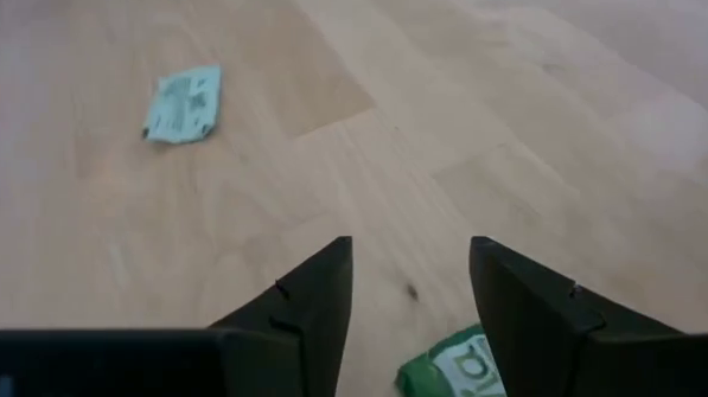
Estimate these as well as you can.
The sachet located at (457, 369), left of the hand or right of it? I'm going with right.
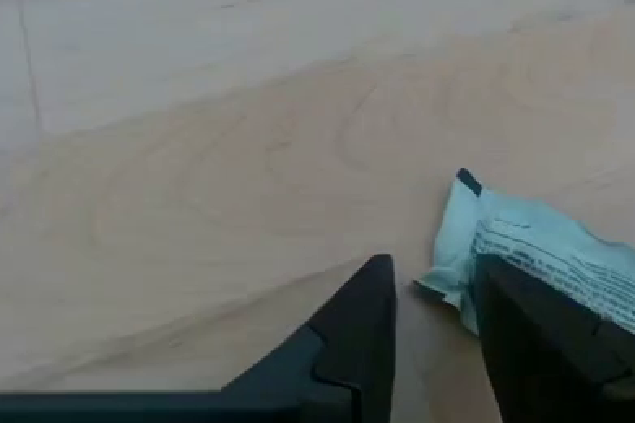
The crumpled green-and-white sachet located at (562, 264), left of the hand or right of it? I'm going with right.
